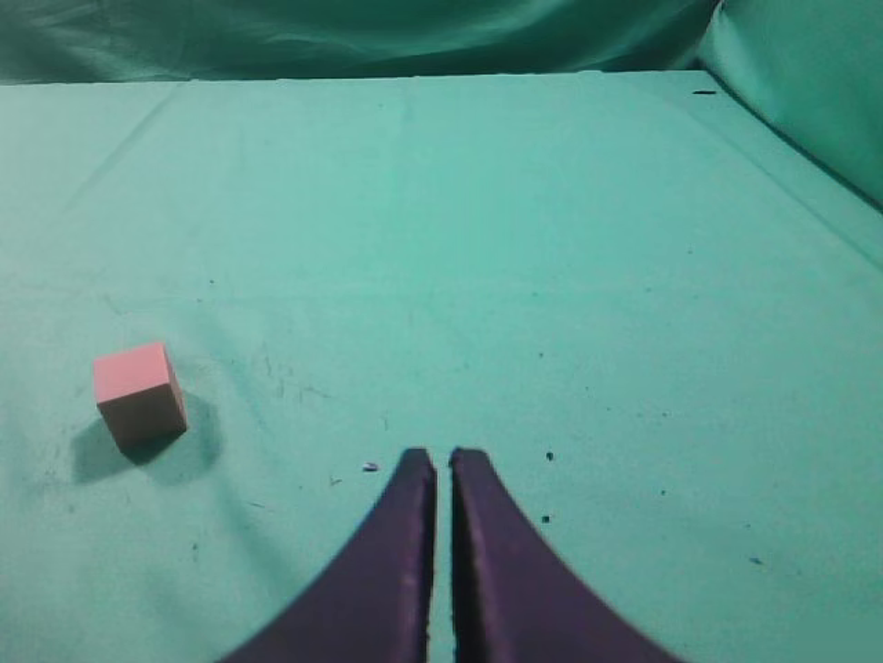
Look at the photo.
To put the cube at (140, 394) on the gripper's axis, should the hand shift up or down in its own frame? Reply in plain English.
For pointing at the cube at (140, 394), the required vertical shift in the gripper's frame is down.

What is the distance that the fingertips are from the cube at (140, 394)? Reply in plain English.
The straight-line distance between the gripper tips and the cube at (140, 394) is 0.214 metres.

